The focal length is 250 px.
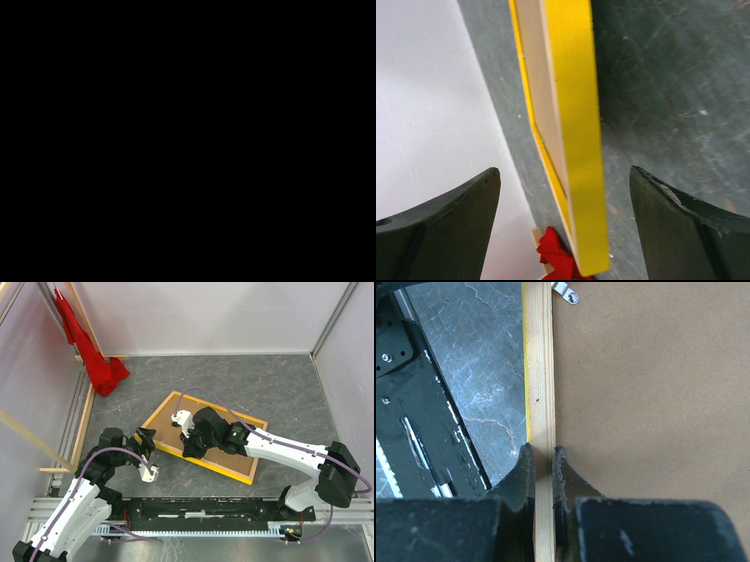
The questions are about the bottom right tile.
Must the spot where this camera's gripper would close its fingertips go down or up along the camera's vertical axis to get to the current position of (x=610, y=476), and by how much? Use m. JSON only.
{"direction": "down", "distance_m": 0.021}

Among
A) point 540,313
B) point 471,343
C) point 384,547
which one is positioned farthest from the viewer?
point 471,343

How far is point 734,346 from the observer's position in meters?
0.177

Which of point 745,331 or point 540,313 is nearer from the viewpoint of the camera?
point 540,313

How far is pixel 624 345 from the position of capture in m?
0.171

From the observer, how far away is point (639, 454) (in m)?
0.178

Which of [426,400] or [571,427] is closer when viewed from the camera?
[571,427]

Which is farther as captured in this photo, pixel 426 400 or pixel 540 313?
pixel 426 400

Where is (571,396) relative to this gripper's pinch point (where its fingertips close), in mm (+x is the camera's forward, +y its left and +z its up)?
(21, -16, 35)

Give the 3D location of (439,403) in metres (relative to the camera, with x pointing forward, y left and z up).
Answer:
(0.301, 0.152, 0.023)

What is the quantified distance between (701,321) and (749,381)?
0.053 metres

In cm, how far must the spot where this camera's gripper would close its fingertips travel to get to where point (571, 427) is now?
3.1

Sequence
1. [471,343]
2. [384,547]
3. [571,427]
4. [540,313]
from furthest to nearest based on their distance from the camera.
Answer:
[471,343]
[571,427]
[540,313]
[384,547]

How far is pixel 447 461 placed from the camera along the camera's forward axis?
304mm

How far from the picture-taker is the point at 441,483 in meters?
0.308

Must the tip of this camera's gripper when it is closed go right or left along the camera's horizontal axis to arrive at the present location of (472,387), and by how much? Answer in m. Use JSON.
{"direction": "left", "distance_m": 0.098}

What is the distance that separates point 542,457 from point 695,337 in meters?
0.134

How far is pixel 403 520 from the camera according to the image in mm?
31

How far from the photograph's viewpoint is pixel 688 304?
0.172 metres

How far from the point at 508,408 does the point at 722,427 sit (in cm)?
20.6

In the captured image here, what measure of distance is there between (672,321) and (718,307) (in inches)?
1.29

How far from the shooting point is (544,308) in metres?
0.138

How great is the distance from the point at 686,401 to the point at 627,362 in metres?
0.050

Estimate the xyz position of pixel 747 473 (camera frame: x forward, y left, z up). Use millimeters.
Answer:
(185, -131, -37)

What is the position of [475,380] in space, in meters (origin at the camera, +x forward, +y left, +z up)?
(0.293, 0.104, 0.049)

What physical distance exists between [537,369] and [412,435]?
0.245m

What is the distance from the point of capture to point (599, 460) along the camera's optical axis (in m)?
0.175
